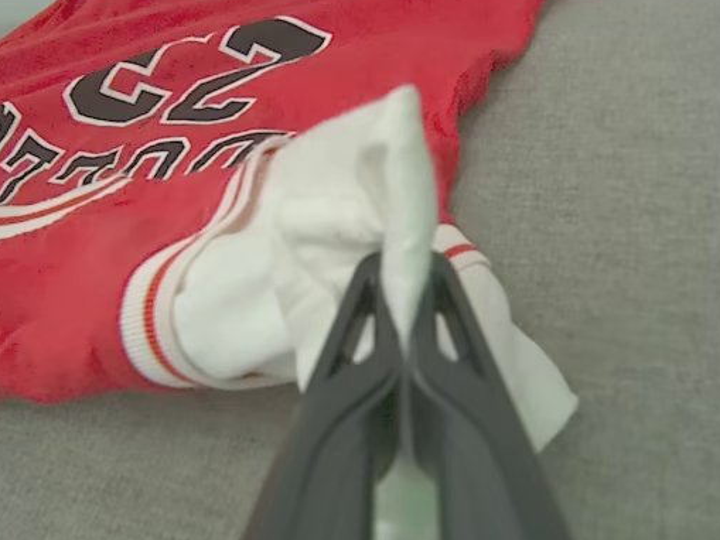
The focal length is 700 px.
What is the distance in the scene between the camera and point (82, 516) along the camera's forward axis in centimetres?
18.5

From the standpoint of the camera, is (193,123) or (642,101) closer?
(642,101)

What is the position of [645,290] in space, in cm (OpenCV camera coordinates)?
(7.9, 0.6, 18.8)

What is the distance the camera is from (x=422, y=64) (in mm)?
269

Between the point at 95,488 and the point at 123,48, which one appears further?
the point at 123,48

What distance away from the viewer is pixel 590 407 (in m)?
0.17

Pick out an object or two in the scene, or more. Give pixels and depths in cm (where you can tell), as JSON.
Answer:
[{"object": "white sleeve", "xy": [287, 267]}, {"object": "arched word", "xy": [58, 150], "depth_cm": 30.0}]

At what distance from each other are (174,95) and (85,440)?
6.53 inches

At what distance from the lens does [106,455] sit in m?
0.19

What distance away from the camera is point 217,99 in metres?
0.30

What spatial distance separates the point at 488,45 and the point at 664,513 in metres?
0.19

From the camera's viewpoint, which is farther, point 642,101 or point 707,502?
point 642,101

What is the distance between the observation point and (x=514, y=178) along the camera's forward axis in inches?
8.86

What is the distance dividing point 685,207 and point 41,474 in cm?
20.0

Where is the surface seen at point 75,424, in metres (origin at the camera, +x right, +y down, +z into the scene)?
(-0.081, 0.044, 0.204)

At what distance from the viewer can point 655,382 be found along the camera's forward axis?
17.1 cm

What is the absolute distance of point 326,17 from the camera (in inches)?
12.58

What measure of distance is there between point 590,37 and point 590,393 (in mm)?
164
